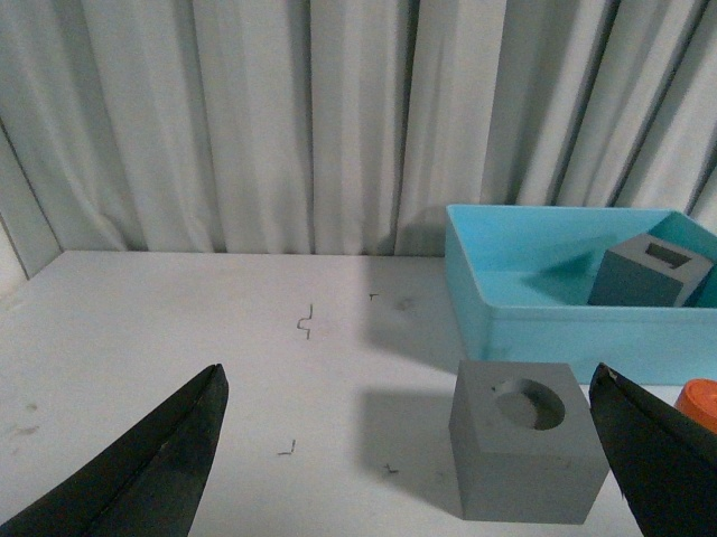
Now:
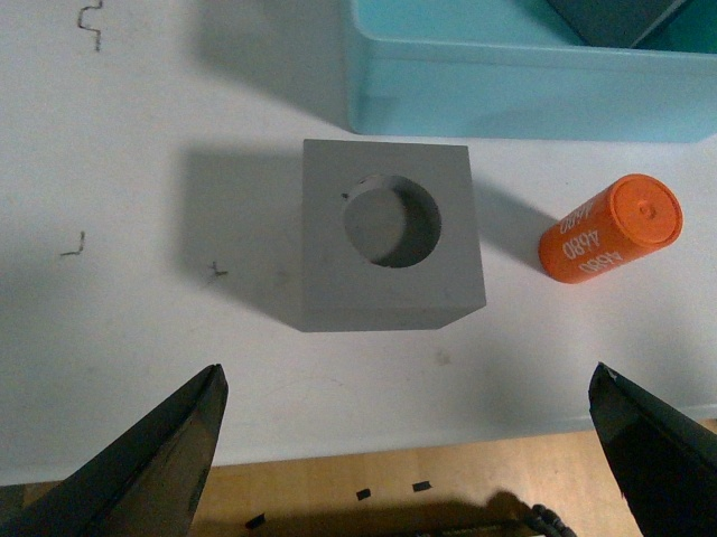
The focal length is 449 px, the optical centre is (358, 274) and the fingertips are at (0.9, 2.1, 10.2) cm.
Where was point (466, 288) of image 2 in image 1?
[595, 443]
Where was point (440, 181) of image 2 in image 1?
[556, 382]
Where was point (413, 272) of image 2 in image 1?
[553, 433]
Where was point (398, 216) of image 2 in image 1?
[531, 409]
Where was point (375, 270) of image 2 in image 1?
[526, 431]
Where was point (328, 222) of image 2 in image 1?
[485, 402]
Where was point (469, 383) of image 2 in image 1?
out of view
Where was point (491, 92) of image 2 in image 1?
[573, 341]
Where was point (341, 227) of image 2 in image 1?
[495, 406]
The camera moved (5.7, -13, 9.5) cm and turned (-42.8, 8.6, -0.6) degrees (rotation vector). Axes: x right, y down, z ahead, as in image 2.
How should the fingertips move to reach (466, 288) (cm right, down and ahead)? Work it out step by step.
In image 1: (595, 443)
Lens distortion: small
With the camera's turn undone = (595, 443) rotated by (42.8, -8.6, 0.6) degrees = (514, 93)
Disparity in y = 93 - 288 = -195 px
Pixels from centre = 93 - 274 = -181 px
Depth = (focal length * move down - pixels from centre * move ahead) / disparity = (449 * (-13) - (-181) * 9.5) / (-195) = (-5837 - (-1719.5)) / (-195) = -4117.5 / (-195) = 21.1 cm
Right of the camera = (x - centre x) * depth / focal length = (466 - 358) * 21.1 / 449 = 5.1 cm
Down from the camera = (y - centre y) * depth / focal length = (288 - 274) * 21.1 / 449 = 0.7 cm
Offset = (right, down, depth) - fingertips = (5.1, 0.7, 21.1) - (0.9, 2.1, 10.2) = (4.2, -1.4, 10.9) cm
Between the fingers? no
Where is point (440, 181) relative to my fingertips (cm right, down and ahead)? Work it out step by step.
In image 1: (556, 382)
Lens distortion: small
With the camera's turn undone = (556, 382) rotated by (42.8, -8.6, 0.6) degrees = (495, 28)
Disparity in y = 28 - 181 = -153 px
Pixels from centre = 28 - 274 = -246 px
Depth = (focal length * move down - pixels from centre * move ahead) / disparity = (449 * (-13) - (-246) * 9.5) / (-153) = (-5837 - (-2337)) / (-153) = -3500 / (-153) = 22.9 cm
Right of the camera = (x - centre x) * depth / focal length = (440 - 358) * 22.9 / 449 = 4.2 cm
Down from the camera = (y - centre y) * depth / focal length = (181 - 274) * 22.9 / 449 = -4.7 cm
Offset = (right, down, depth) - fingertips = (4.2, -4.7, 22.9) - (0.9, 2.1, 10.2) = (3.3, -6.8, 12.7) cm
Between the fingers? no
